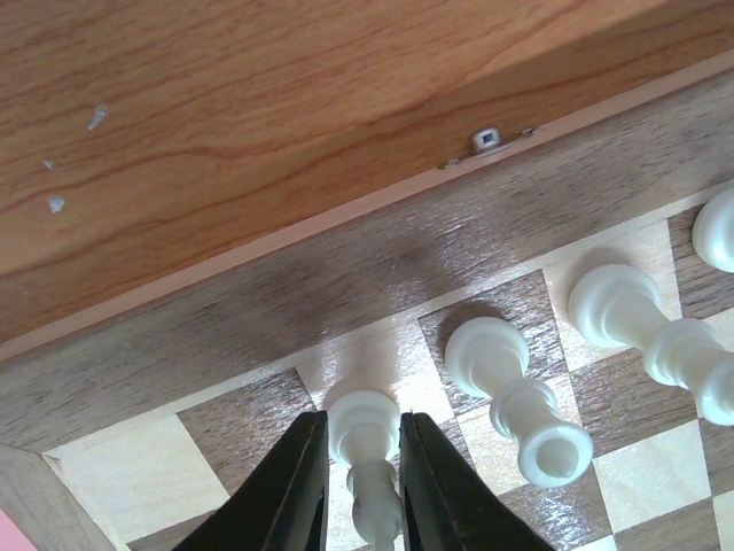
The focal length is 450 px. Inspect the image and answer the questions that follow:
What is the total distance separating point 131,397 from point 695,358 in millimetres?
114

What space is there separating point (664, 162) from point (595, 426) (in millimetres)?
68

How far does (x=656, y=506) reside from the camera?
129 mm

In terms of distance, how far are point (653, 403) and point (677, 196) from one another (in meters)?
0.055

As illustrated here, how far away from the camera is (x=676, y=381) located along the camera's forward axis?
79 mm

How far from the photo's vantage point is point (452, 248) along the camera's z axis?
0.099 m

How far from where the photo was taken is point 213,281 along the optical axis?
0.318 ft

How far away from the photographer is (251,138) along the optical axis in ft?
0.363

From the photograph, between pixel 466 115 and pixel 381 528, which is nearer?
pixel 381 528

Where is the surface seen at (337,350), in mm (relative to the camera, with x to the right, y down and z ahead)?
(-6, 17, 104)

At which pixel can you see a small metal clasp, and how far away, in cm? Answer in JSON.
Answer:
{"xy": [487, 139], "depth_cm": 11.2}

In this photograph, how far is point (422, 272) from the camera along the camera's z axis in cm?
10.0

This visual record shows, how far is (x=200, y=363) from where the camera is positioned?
102mm

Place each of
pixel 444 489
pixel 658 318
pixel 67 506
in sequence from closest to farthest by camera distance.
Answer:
pixel 444 489, pixel 658 318, pixel 67 506

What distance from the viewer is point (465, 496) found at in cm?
5.9

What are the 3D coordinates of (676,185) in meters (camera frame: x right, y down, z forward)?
(0.070, -0.021, 0.099)

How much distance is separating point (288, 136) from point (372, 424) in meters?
0.072

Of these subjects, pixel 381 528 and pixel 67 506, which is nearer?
pixel 381 528
